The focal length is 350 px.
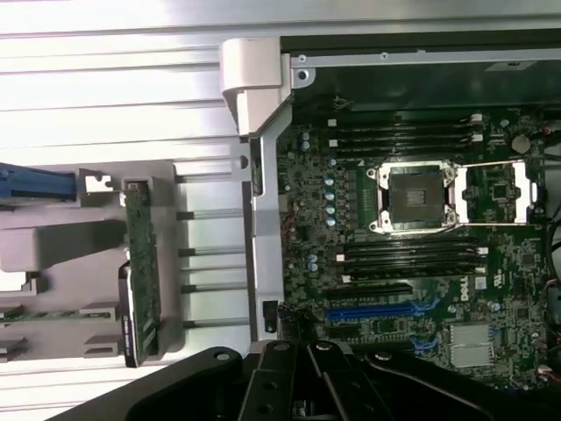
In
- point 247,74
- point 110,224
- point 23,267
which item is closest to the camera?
point 247,74

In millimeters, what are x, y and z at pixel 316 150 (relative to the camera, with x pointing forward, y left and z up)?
(357, -37, 66)

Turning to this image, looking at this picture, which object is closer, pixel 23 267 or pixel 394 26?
pixel 23 267

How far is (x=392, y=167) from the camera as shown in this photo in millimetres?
358

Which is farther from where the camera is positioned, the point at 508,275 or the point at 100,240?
the point at 508,275

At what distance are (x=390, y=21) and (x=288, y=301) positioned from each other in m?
0.320

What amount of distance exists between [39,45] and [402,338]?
1.642 ft

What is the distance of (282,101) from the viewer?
0.210 metres

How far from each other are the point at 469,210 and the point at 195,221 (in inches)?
11.48

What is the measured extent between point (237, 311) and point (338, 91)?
24.8 centimetres

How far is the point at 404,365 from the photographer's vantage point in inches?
3.81

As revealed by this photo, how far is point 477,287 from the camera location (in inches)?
14.41

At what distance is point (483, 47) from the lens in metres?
0.210

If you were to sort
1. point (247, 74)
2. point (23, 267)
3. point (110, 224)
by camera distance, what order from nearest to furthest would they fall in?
point (247, 74) → point (23, 267) → point (110, 224)

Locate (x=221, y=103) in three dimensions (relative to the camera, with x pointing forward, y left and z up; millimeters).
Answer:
(372, 63, 121)

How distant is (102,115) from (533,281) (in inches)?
19.59

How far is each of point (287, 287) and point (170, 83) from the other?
0.824 feet

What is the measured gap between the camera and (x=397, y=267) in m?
0.361

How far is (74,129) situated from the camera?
14.54 inches

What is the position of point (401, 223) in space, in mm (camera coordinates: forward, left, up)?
(361, -128, -9)

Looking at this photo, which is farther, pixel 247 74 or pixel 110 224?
pixel 110 224

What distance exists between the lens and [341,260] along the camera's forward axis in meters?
0.342

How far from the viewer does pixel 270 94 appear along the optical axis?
20.9 cm
